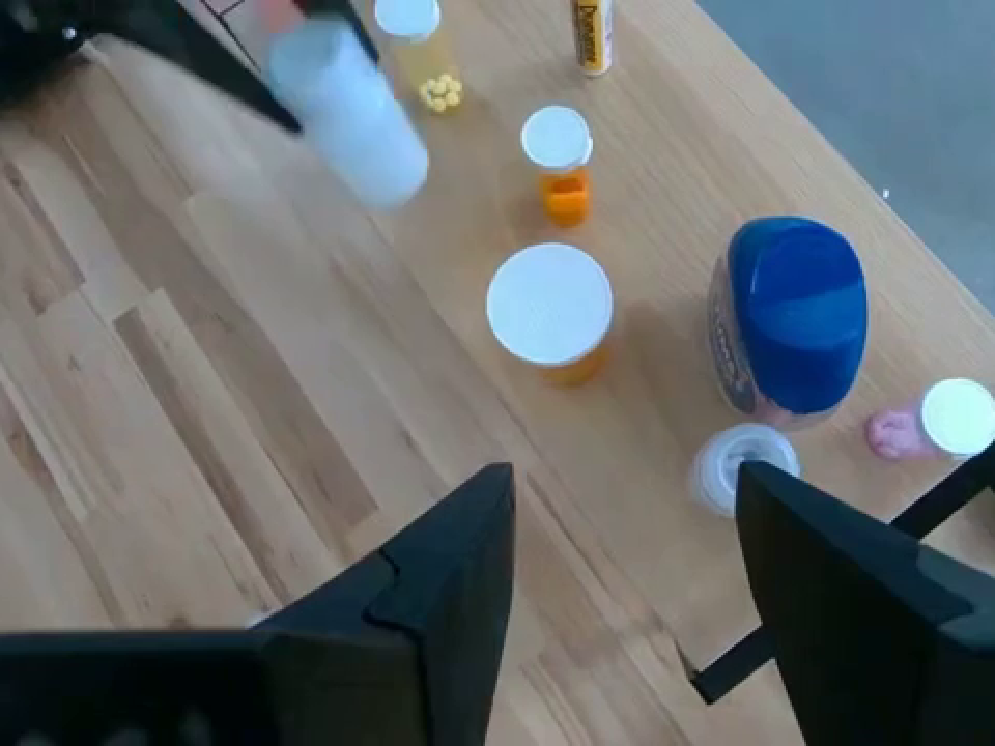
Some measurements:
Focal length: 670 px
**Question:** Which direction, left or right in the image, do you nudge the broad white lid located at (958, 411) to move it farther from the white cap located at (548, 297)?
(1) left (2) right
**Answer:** 2

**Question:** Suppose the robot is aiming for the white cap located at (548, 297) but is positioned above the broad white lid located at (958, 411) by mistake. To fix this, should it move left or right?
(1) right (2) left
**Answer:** 2

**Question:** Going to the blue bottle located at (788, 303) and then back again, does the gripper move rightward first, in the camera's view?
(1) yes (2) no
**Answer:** 1

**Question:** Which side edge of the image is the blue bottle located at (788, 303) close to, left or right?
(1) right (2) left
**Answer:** 1

